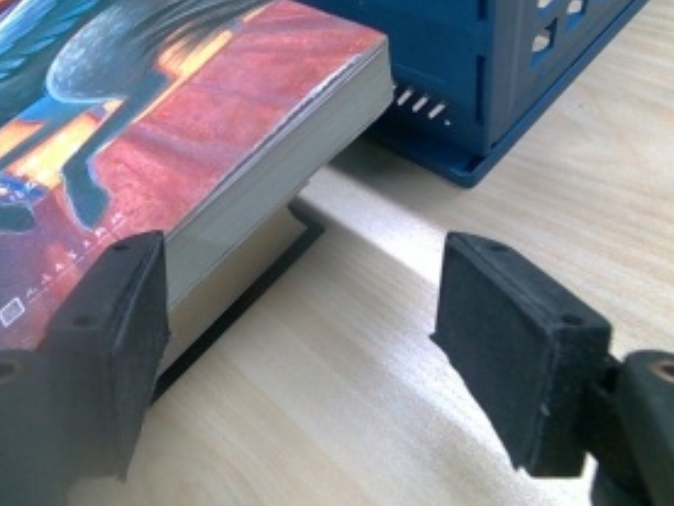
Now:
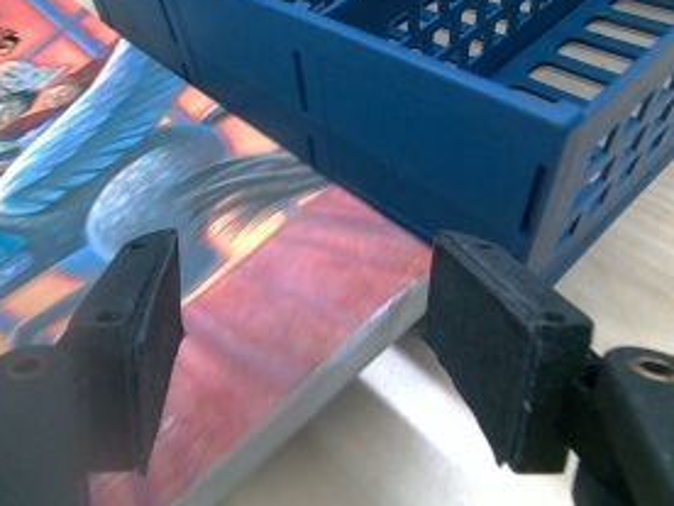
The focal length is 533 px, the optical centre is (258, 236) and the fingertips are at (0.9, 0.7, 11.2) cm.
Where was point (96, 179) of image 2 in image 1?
[54, 43]
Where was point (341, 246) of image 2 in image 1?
[285, 45]
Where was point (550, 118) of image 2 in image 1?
out of view
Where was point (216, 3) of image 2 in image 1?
out of view
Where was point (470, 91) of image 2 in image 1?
out of view
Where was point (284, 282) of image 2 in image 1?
[229, 85]
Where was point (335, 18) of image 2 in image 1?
out of view
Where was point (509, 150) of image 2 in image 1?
out of view
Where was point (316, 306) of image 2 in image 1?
[259, 98]
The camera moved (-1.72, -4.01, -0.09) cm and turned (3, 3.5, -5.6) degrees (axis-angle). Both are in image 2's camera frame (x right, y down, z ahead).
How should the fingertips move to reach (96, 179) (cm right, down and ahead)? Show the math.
Match in image 1: (54, 43)
Lens distortion: small
With the camera's turn undone = (54, 43) rotated by (-3, -3.5, 5.6) degrees = (39, 49)
Shift in y = 49 - 179 = -130 px
Pixels from centre = 49 - 236 = -187 px
Depth = (focal length * move down - pixels from centre * move ahead) / shift = (533 * (-4.01) - (-187) * (-0.09)) / (-130) = (-2137.33 - 16.83) / (-130) = -2154.16 / (-130) = 16.6 cm
Right of the camera = (x - centre x) * depth / focal length = (96 - 258) * 16.6 / 533 = -5.0 cm
Down from the camera = (y - centre y) * depth / focal length = (179 - 236) * 16.6 / 533 = -1.8 cm
From the fingertips = (right, down, depth) - fingertips = (-5.0, -1.8, 16.6) - (0.9, 0.7, 11.2) = (-5.9, -2.5, 5.4) cm
Would the fingertips close on that exact spot? no
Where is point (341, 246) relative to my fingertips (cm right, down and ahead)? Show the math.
Match in image 1: (285, 45)
Lens distortion: small
With the camera's turn undone = (285, 45) rotated by (-3, -3.5, 5.6) degrees = (269, 78)
Shift in y = 78 - 246 = -168 px
Pixels from centre = 78 - 236 = -158 px
Depth = (focal length * move down - pixels from centre * move ahead) / shift = (533 * (-4.01) - (-158) * (-0.09)) / (-168) = (-2137.33 - 14.22) / (-168) = -2151.55 / (-168) = 12.8 cm
Right of the camera = (x - centre x) * depth / focal length = (341 - 258) * 12.8 / 533 = 2.0 cm
Down from the camera = (y - centre y) * depth / focal length = (246 - 236) * 12.8 / 533 = 0.2 cm
From the fingertips = (right, down, depth) - fingertips = (2.0, 0.2, 12.8) - (0.9, 0.7, 11.2) = (1.1, -0.5, 1.6) cm
Would the fingertips close on that exact spot? no
